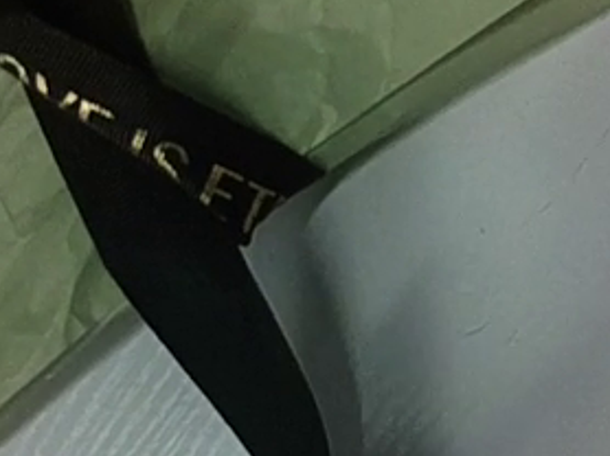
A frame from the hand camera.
Question: Is the spot at pixel (360, 233) nearer the camera than the spot at pixel (433, 27), or is it the reverse?
Answer: The spot at pixel (433, 27).

Question: depth from camera for the spot at pixel (325, 112)
[mm]
Answer: 143 millimeters.

Question: How far into the scene is the spot at pixel (75, 126), counting from the camera? [mm]
Answer: 135 millimeters.

